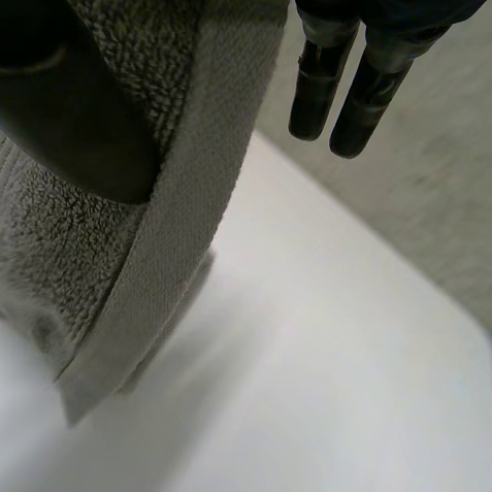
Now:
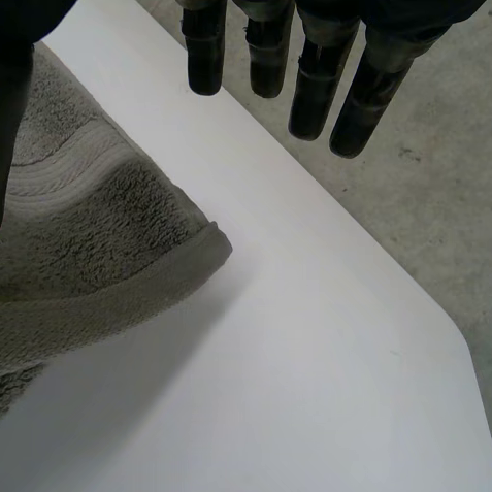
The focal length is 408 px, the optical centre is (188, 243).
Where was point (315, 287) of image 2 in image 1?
[334, 301]
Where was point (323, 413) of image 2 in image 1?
[333, 389]
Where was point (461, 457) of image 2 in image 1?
[460, 431]
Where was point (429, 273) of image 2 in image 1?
[455, 283]
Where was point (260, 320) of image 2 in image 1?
[286, 326]
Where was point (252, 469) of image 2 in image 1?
[277, 417]
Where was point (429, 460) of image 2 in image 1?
[425, 428]
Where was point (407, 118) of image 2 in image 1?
[421, 152]
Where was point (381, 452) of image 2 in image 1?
[379, 418]
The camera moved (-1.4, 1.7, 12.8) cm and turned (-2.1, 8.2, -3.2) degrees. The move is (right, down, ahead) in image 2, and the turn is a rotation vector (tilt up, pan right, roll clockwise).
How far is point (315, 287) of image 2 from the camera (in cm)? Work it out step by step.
Match in image 1: (334, 301)
Lens distortion: small
With the camera's turn undone = (334, 301) rotated by (2.1, -8.2, 3.2) degrees = (268, 290)
Parallax in x = 268 - 315 = -47 px
Pixels from centre = 268 - 188 = 80 px
Depth = (focal length * move right - pixels from centre * move ahead) / parallax = (408 * (-1.4) - 80 * 12.8) / (-47) = (-571.2 - 1024) / (-47) = -1595.2 / (-47) = 33.9 cm
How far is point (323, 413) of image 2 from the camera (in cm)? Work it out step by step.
Match in image 1: (333, 389)
Lens distortion: small
With the camera's turn undone = (333, 389) rotated by (2.1, -8.2, 3.2) degrees = (261, 373)
Parallax in x = 261 - 323 = -62 px
Pixels from centre = 261 - 188 = 73 px
Depth = (focal length * move right - pixels from centre * move ahead) / parallax = (408 * (-1.4) - 73 * 12.8) / (-62) = (-571.2 - 934.4) / (-62) = -1505.6 / (-62) = 24.3 cm
